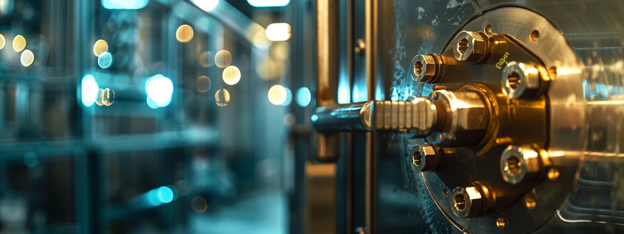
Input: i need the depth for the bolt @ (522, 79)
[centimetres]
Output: About 48.0cm.
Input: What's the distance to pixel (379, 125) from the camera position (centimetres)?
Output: Maybe 53.5cm.
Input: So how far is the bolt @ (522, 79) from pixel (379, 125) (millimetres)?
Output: About 127mm, straight-line.
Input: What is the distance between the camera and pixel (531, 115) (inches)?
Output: I'd estimate 19.5in.
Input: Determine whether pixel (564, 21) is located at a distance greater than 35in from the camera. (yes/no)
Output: no
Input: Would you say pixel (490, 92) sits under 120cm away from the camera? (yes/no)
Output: yes
